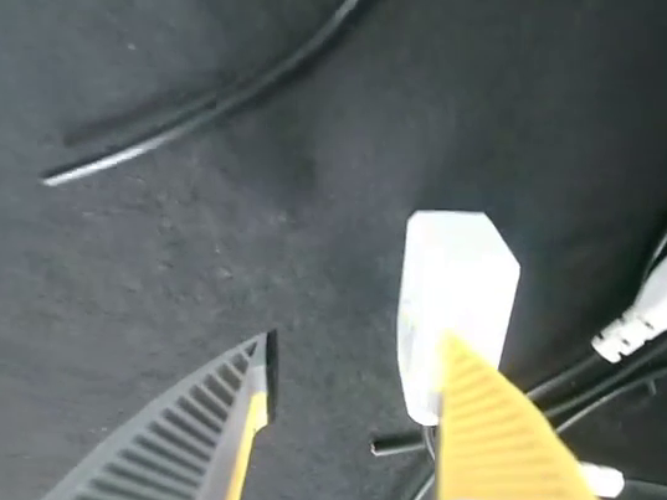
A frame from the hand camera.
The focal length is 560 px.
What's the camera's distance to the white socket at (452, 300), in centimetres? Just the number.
12.0
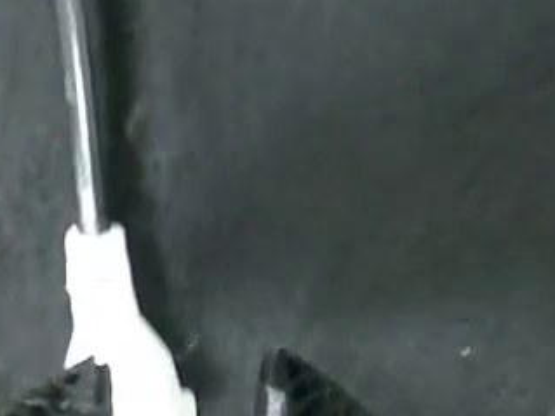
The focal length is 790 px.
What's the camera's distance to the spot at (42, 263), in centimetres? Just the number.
12.7
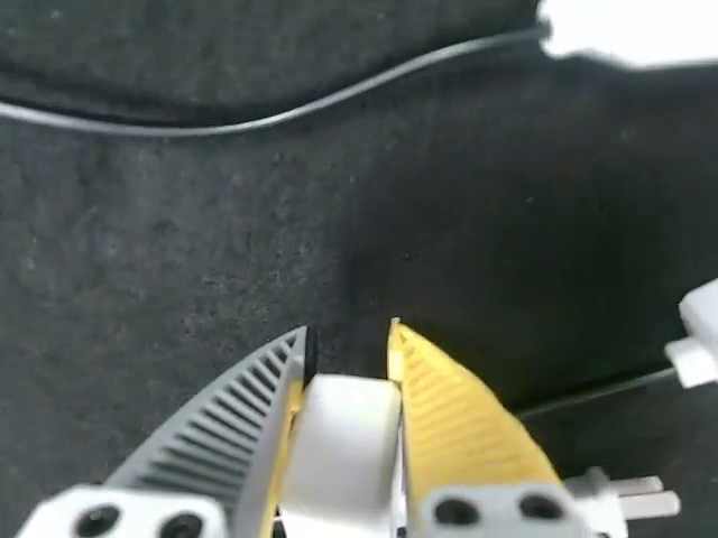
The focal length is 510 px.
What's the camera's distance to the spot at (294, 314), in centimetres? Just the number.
13.1
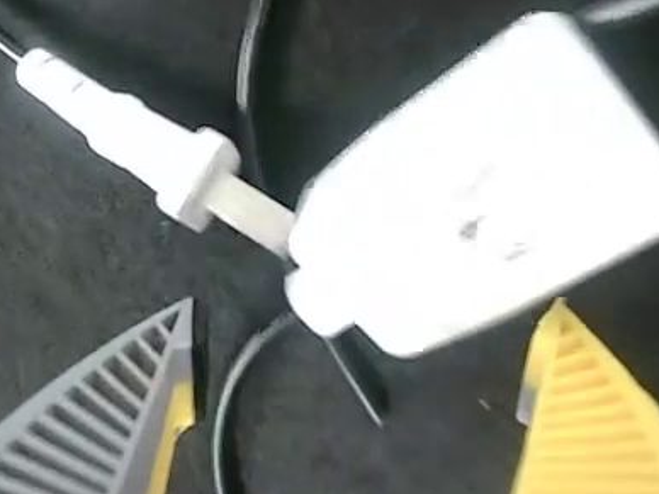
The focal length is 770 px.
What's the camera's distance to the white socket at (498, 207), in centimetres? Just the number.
10.3
